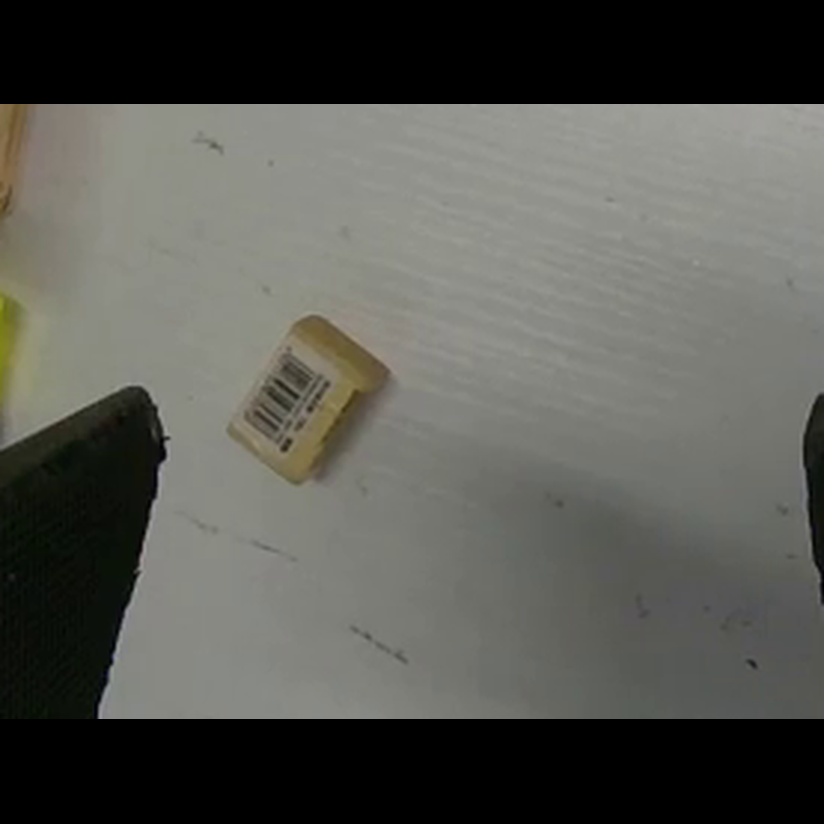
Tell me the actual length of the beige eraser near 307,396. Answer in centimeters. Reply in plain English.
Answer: The overall length of the beige eraser near 307,396 works out to 3.5 centimeters.
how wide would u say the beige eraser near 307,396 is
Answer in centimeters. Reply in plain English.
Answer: A gripper closing on the beige eraser near 307,396 needs an opening of about 2.0 centimeters.
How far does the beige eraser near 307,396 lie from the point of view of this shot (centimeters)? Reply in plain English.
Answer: The estimated depth of the beige eraser near 307,396 from the camera is 26.2 centimeters.
